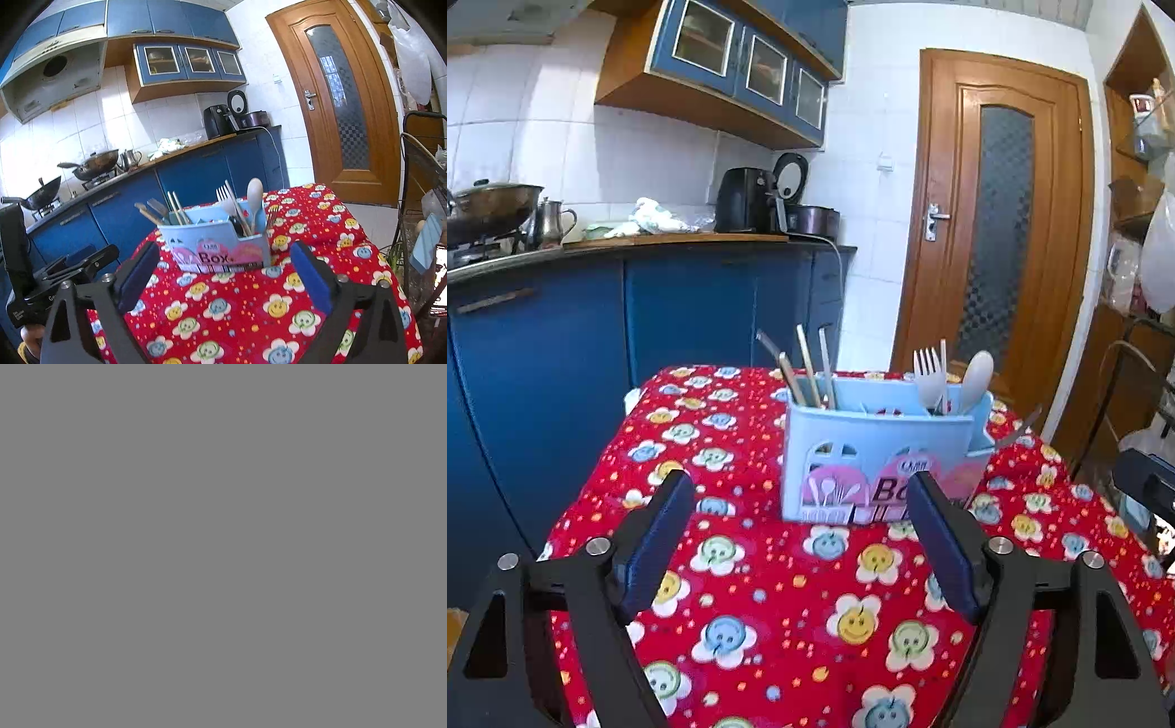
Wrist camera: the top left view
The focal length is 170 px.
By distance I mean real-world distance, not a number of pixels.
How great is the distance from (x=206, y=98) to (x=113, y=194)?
1.345 metres

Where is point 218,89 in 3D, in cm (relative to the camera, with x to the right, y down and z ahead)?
(-6.2, -107.3, 151.0)

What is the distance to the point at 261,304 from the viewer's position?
20.1 cm

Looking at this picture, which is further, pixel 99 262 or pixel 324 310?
pixel 99 262

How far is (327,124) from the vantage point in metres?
1.163

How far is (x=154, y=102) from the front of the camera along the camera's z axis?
3.990ft

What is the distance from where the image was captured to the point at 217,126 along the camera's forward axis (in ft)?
4.257

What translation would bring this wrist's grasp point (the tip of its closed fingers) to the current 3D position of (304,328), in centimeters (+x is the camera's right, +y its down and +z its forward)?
(9.5, 12.4, 1.2)

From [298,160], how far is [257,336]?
162.0cm

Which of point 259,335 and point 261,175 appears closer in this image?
point 259,335

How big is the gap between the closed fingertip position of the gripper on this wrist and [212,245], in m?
0.152

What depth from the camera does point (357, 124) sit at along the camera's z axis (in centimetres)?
97.0

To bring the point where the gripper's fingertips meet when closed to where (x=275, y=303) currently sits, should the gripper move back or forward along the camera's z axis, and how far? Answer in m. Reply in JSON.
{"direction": "forward", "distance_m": 0.065}

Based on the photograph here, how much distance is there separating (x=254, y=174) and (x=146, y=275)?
4.222 ft

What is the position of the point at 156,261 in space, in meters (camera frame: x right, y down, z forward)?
(-0.044, 0.044, 0.100)

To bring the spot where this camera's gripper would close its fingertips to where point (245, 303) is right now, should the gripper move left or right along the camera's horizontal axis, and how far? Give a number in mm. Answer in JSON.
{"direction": "right", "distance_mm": 30}

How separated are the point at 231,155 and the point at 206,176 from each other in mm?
254

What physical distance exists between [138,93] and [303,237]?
1286 millimetres

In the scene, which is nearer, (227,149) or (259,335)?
(259,335)

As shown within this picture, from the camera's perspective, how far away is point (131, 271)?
0.073 meters

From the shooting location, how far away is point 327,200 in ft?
1.335

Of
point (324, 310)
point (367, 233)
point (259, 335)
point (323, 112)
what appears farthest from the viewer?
point (323, 112)

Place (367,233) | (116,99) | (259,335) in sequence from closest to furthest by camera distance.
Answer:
(259,335), (367,233), (116,99)

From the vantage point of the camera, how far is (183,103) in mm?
1392

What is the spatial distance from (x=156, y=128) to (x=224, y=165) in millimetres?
677

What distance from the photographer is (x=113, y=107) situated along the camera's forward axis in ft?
3.281

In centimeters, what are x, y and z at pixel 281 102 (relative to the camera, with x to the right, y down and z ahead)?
(53.8, -86.4, 138.1)
